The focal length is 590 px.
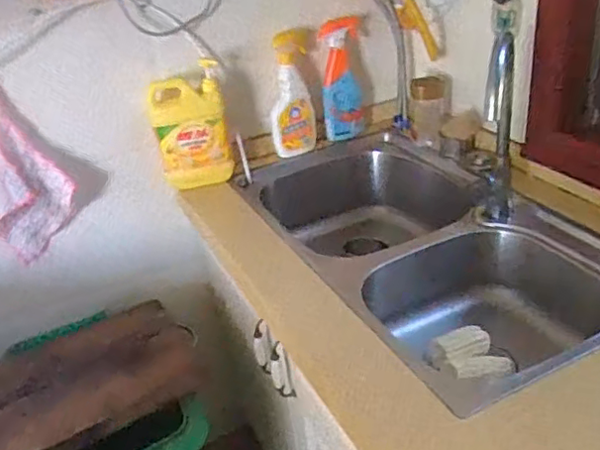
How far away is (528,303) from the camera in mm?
992

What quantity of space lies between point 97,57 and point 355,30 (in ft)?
1.79

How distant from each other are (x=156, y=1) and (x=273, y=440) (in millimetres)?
952

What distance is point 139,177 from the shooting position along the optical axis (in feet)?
4.10

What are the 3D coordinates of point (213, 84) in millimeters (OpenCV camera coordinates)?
(-171, -277, 1176)

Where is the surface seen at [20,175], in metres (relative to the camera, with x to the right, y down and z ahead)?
(-0.530, -0.093, 1.126)

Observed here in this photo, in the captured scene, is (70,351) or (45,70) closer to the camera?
(45,70)

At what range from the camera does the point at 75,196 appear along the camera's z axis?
3.999ft

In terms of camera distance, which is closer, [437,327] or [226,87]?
[437,327]

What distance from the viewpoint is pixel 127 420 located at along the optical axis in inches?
41.85

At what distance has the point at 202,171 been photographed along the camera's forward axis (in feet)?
3.99

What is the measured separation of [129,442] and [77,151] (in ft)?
1.86

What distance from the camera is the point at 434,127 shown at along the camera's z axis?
1.32 metres

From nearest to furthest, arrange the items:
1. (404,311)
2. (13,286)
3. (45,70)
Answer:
1. (404,311)
2. (45,70)
3. (13,286)

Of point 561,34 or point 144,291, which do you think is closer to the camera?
point 561,34

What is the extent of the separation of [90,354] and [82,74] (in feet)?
1.83

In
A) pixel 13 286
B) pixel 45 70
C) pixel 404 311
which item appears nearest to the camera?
pixel 404 311

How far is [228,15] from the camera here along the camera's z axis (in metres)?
1.20

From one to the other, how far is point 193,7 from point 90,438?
0.82 metres

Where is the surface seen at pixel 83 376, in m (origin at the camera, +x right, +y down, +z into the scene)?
(-0.429, 0.299, 1.178)

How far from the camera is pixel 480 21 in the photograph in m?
1.18

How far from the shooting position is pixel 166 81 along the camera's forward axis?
116.6 centimetres

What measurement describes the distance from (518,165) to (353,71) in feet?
1.42
